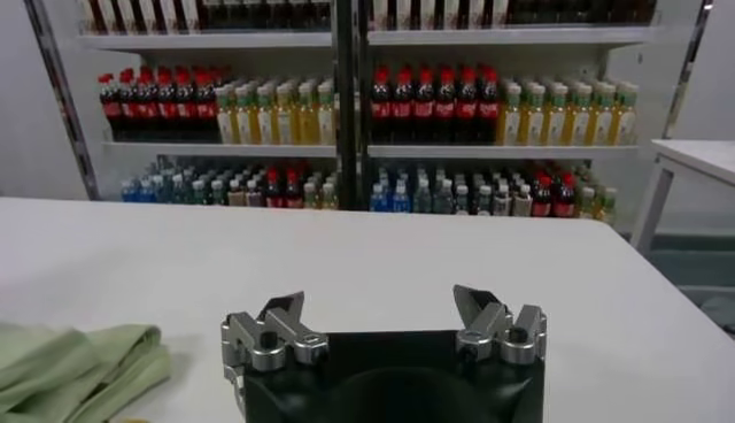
the spot at pixel x=423, y=233 z-depth ... 539 mm.
the spot at pixel x=614, y=316 distance to camera ... 372 mm.
camera range to the spot at pixel x=52, y=172 ... 2115 mm.
est. distance the spot at pixel x=582, y=212 to the spot at pixel x=581, y=405 ... 1165 mm.
more distant of the spot at pixel x=581, y=405 / the spot at pixel x=697, y=247 ... The spot at pixel x=697, y=247.
depth at the spot at pixel x=679, y=147 ... 969 mm.
the spot at pixel x=582, y=212 distance from viewpoint ... 1288 mm.
distance the spot at pixel x=614, y=316 to the spot at pixel x=423, y=233 ... 249 mm.
